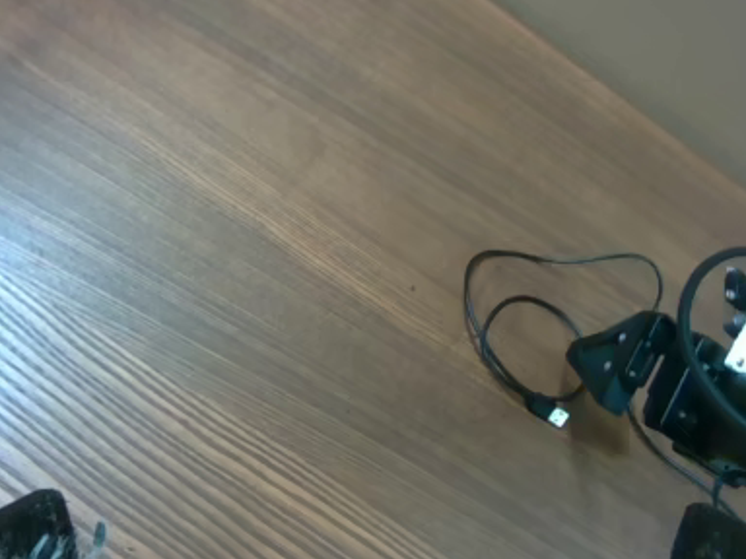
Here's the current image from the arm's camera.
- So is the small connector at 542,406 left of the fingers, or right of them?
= right
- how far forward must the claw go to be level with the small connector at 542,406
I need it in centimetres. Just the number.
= 32.2
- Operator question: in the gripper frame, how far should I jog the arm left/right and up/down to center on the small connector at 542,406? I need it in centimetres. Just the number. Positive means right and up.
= 12.0, -20.3
